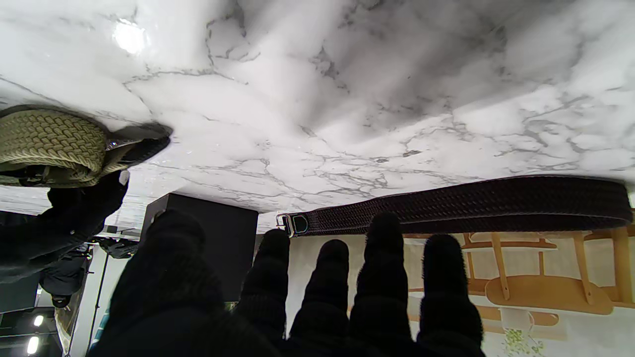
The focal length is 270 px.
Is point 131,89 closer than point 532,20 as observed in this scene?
No

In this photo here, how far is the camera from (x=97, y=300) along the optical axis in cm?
244.2

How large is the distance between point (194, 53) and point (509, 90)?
0.489 feet

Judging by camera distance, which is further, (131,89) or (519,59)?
(131,89)

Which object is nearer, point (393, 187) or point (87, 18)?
point (87, 18)

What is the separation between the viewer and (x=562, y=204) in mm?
217

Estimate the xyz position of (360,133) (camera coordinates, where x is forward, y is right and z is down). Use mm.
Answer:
(181, 33, -37)

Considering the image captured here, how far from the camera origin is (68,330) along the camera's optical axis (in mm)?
2598

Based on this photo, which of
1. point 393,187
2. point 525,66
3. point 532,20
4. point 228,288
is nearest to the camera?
point 532,20

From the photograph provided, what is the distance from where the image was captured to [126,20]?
0.10 metres

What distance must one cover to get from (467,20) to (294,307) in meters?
0.79

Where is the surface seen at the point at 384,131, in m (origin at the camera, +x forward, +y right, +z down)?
(0.176, 0.048, -0.038)

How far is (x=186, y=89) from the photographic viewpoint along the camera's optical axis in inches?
5.74

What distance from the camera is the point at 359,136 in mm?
186

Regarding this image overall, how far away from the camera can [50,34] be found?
0.11m

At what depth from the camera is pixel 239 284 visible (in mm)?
423

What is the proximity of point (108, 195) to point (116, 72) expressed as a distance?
0.468ft

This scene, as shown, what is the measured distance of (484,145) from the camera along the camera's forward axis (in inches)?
7.31

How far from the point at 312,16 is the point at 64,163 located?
19.5 centimetres

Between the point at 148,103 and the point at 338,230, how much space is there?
301mm

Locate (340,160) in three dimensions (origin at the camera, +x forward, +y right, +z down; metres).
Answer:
(0.227, 0.024, -0.024)

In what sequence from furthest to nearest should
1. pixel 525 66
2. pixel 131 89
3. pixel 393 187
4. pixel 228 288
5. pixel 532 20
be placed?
1. pixel 228 288
2. pixel 393 187
3. pixel 131 89
4. pixel 525 66
5. pixel 532 20

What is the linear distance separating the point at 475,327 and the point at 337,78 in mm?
120
